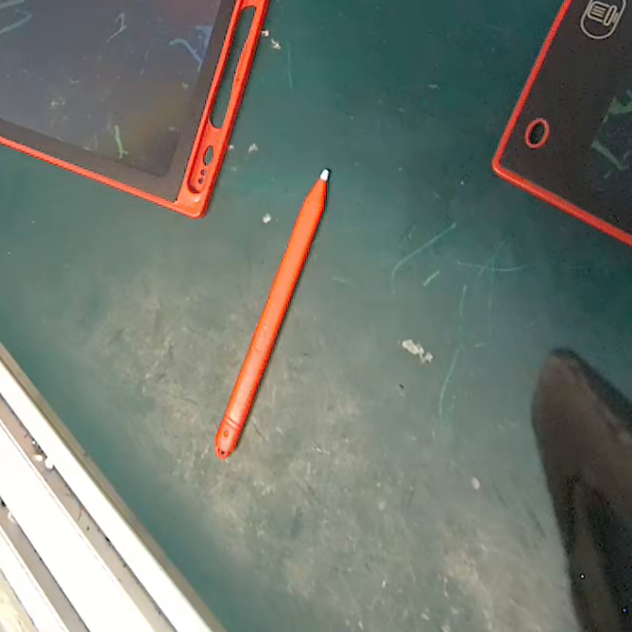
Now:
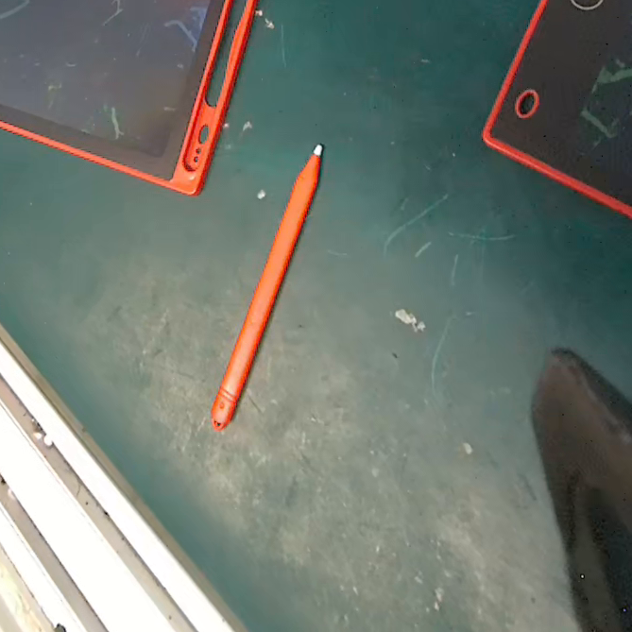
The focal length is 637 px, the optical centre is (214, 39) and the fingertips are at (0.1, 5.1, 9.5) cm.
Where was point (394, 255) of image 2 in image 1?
[401, 284]
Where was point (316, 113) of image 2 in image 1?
[322, 137]
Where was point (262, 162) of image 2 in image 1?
[267, 186]
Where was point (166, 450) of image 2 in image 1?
[169, 476]
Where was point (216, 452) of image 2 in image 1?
[220, 480]
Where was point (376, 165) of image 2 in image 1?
[383, 192]
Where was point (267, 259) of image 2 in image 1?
[273, 285]
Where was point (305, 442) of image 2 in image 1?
[310, 472]
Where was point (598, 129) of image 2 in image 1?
[609, 161]
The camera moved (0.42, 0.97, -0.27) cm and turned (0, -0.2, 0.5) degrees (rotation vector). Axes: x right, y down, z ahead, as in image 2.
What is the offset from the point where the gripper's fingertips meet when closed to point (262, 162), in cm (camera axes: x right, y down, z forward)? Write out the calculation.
Same point in image 1: (267, 186)
Lens distortion: small, but non-square pixels can throw off triangulation
Estimated depth: about 30.4 cm
Right of the camera: about 2.3 cm
Down from the camera: about 5.5 cm
Offset = (right, down, depth) - fingertips = (2.3, 5.5, 30.4) - (0.1, 5.1, 9.5) = (2.2, 0.4, 20.9) cm
Is that point where the fingertips would close? no
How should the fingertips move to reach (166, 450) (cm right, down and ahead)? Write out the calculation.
Same point in image 1: (169, 476)
Lens distortion: small
With the camera's turn undone = (169, 476) rotated by (0, 0.2, -0.5) degrees = (175, 476)
Disparity in y = 476 - 450 = 26 px
Pixels from centre = 476 - 39 = 437 px
Depth = (focal length * move down - pixels from centre * move ahead) / disparity = (637 * 0.97 - 437 * (-0.27)) / 26 = (617.89 - (-117.99)) / 26 = 735.88 / 26 = 28.3 cm
Right of the camera: about -2.2 cm
Down from the camera: about 17.1 cm
Offset = (right, down, depth) - fingertips = (-2.2, 17.1, 28.3) - (0.1, 5.1, 9.5) = (-2.3, 12.0, 18.8) cm
Is that point where the fingertips would close? no
